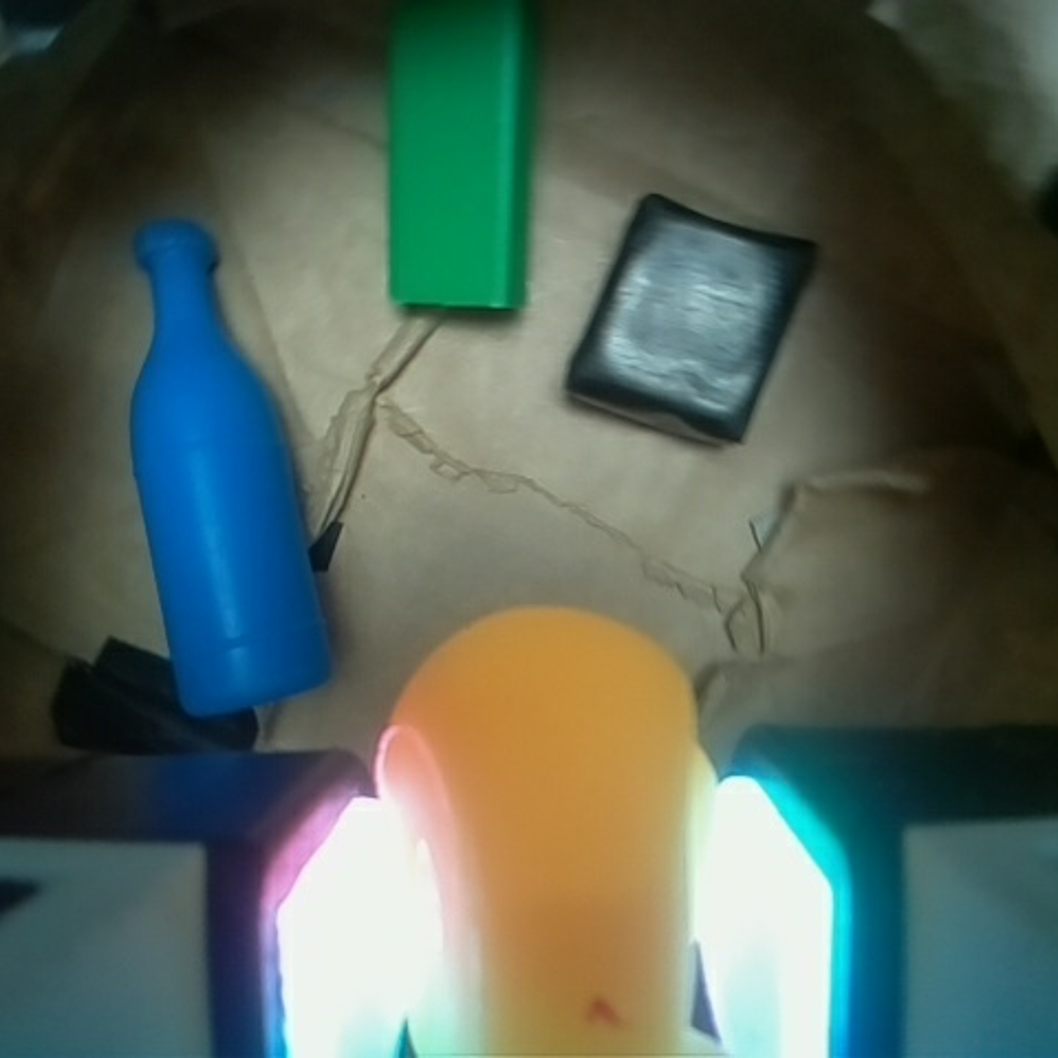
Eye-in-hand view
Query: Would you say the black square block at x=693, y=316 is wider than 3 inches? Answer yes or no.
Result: no
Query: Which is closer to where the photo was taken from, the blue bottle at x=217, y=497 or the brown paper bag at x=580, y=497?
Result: blue bottle
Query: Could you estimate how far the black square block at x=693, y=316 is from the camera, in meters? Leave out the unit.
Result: 0.154
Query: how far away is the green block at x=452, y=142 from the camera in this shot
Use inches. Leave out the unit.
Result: 5.8
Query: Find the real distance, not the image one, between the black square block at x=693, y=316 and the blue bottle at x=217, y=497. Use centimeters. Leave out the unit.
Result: 10.7
